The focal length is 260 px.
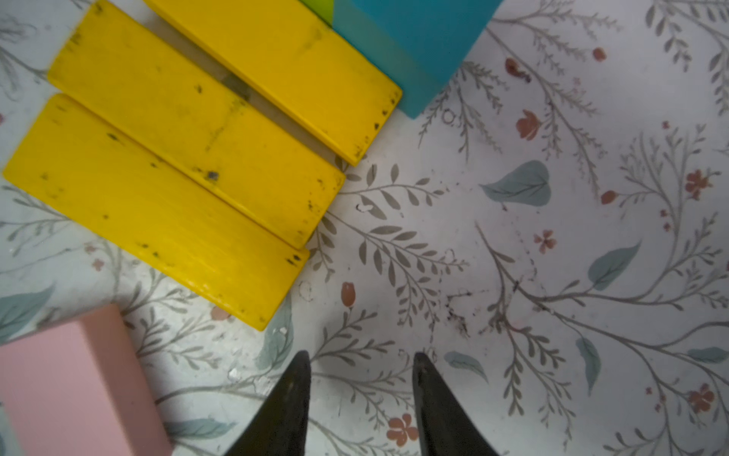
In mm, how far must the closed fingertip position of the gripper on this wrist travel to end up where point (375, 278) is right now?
33

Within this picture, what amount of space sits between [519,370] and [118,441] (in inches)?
6.27

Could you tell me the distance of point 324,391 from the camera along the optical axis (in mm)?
108

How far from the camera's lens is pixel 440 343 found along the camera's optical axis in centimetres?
11.4

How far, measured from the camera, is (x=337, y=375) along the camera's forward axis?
108 millimetres

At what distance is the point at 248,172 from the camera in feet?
0.279

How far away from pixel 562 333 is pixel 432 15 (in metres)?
0.139

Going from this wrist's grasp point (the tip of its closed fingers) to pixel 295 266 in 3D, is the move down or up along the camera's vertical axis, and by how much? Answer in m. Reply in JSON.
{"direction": "up", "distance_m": 0.037}

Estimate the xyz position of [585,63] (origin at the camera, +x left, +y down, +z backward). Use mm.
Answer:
(-103, -69, -117)

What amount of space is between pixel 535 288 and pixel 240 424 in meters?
0.140

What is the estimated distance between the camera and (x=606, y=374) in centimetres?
12.7

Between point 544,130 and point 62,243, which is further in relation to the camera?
point 544,130

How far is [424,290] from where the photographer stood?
0.112 meters

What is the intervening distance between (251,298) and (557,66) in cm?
15.7

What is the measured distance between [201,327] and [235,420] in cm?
3.9

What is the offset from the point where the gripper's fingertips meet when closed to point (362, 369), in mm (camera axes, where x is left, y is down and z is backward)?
(0, 7, -15)

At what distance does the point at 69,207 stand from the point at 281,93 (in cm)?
7.4

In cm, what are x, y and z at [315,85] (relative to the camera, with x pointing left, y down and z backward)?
(1.6, -4.4, -8.7)

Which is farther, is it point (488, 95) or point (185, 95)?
point (488, 95)

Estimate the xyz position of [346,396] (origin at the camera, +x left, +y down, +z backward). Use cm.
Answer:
(0.6, 6.8, -10.9)

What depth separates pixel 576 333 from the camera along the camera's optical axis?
12.3 centimetres

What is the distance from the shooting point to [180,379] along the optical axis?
10.0 cm

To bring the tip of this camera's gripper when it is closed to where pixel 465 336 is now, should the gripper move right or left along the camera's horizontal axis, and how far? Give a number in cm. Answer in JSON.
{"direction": "right", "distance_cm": 4.6}

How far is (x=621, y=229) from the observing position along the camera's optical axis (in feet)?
0.406
